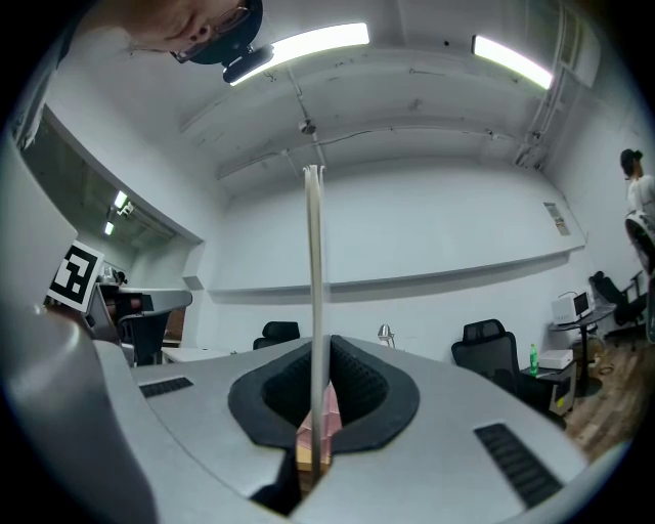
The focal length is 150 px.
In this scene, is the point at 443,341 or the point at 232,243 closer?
the point at 443,341

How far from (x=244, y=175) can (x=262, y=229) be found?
1.058 m

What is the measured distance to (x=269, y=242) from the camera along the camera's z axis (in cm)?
175.5

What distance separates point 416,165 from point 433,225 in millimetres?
1006

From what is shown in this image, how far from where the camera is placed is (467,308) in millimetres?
1084

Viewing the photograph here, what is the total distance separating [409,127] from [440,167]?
0.678 meters

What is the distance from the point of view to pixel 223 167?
2033mm

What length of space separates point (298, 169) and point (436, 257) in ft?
6.696

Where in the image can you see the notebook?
(314, 308)

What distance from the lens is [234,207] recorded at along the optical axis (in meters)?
2.275

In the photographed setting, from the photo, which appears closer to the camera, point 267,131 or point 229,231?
point 267,131

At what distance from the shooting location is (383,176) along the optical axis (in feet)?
5.753

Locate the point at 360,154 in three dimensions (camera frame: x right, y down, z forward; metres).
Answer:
(0.427, -1.426, 1.821)

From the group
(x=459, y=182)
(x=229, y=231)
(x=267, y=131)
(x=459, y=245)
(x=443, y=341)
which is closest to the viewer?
(x=443, y=341)

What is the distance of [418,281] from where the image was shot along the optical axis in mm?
1302

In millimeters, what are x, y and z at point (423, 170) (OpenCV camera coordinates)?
(1218, -1160, 1655)

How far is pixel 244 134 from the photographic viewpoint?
1648mm

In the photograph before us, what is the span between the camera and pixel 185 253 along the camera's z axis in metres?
2.050
